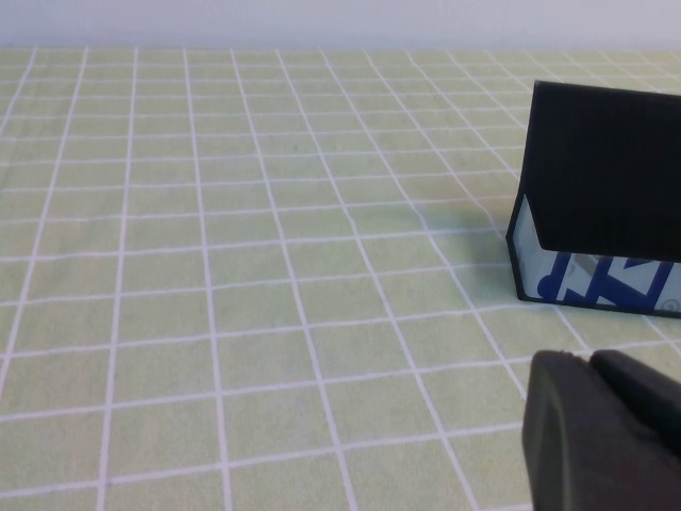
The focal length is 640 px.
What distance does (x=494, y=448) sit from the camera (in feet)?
0.959

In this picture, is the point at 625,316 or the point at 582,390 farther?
the point at 625,316

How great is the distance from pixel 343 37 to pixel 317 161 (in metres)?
0.295

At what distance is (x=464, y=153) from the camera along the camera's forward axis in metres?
0.543

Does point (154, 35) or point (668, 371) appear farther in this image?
point (154, 35)

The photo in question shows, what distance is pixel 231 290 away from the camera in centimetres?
37.3

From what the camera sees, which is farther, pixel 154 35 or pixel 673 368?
pixel 154 35

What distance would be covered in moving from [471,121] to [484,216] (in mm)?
175

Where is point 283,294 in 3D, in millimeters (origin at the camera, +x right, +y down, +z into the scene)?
(-31, 18, 372)

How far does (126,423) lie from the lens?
0.290 meters

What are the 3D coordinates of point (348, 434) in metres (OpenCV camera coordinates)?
(0.006, 0.078, 0.293)

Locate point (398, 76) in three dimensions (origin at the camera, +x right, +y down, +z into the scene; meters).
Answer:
(0.067, -0.201, 0.690)

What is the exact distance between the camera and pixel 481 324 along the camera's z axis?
1.191 feet

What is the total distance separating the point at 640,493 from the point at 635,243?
1.170 ft

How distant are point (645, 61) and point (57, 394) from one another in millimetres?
778

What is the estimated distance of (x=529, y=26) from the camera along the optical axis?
778 mm

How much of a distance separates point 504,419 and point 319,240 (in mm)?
171

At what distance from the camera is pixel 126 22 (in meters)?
0.688

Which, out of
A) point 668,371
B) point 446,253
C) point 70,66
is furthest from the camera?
point 70,66

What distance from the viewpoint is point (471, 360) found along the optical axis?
1.110 ft

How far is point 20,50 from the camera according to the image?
66.6 centimetres

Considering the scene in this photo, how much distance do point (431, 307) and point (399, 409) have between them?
0.270 ft

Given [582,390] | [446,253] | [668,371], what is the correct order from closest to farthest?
[582,390]
[668,371]
[446,253]
